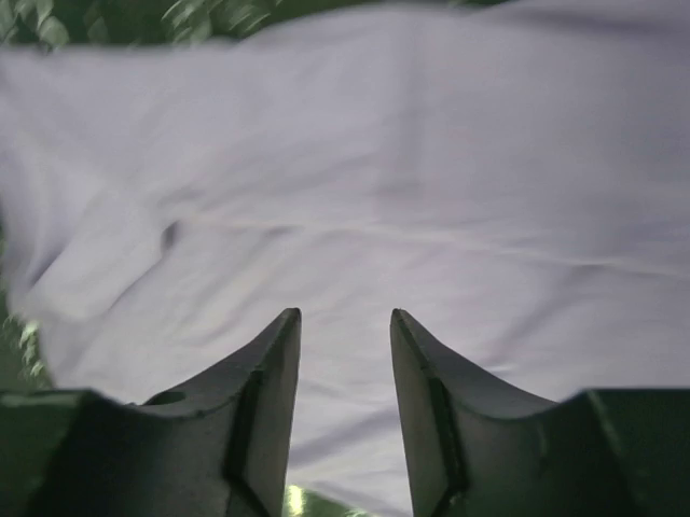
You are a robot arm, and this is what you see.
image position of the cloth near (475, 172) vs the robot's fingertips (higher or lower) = higher
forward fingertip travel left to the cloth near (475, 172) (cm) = 9
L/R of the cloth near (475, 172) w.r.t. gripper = right
